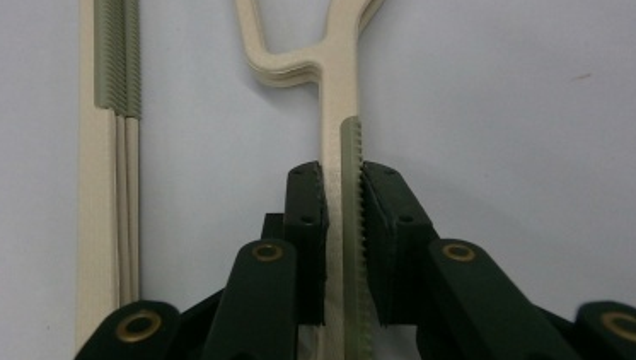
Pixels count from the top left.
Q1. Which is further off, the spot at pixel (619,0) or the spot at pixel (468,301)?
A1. the spot at pixel (619,0)

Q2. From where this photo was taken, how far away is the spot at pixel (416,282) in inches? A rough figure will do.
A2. approximately 3 inches

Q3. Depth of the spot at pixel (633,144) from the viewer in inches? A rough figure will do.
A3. approximately 4 inches

